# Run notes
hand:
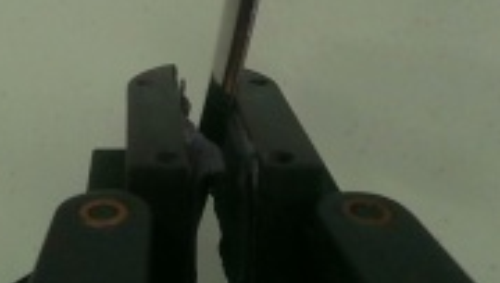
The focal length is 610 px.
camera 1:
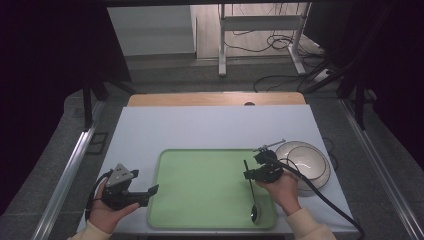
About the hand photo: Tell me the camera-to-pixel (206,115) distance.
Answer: 4.0 in
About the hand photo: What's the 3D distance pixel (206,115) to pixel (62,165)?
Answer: 2.6 in
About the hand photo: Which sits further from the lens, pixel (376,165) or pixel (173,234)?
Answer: pixel (376,165)
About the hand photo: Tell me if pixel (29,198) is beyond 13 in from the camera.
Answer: nope
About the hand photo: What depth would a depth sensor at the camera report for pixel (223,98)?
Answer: 3.9 in
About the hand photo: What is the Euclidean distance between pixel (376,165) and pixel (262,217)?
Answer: 2.5 in
